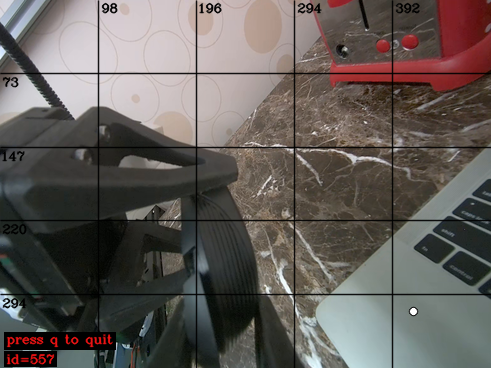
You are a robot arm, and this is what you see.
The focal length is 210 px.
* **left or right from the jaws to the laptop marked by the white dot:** right
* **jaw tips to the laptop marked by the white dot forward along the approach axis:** 1.4 in
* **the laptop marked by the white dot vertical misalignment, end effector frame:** down 2.0 in
